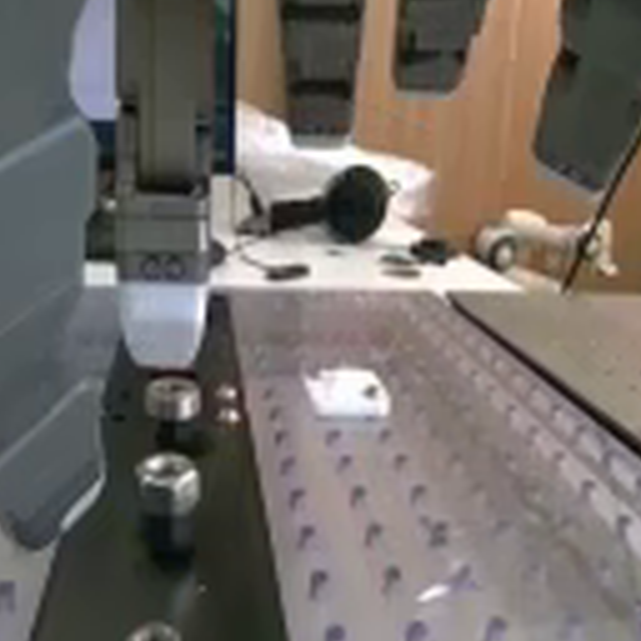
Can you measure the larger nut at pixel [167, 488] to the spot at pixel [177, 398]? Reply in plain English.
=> Straight-line distance, the larger nut at pixel [167, 488] to the spot at pixel [177, 398]: 7.0 centimetres.
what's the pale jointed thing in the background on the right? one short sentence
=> It looks like a small robot arm.
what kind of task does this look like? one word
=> Assembly
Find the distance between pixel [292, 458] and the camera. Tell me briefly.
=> The camera is separated from pixel [292, 458] by 29.7 centimetres.
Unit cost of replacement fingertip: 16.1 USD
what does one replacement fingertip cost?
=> 16.1 USD
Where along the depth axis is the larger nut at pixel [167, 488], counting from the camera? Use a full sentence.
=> The larger nut at pixel [167, 488] is at a depth of 21.2 centimetres.
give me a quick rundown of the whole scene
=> A grey gripper is over a workbench, next to a black strip with metal nut-like parts standing on it. A small white piece sits on a clear surface with rows of dark marks. Behind it there's a white table with a round black object and cables, in front of a wood-toned wall.
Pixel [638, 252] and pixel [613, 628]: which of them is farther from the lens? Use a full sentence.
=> Seen from the camera, of pixel [638, 252] and pixel [613, 628] the further one is pixel [638, 252].
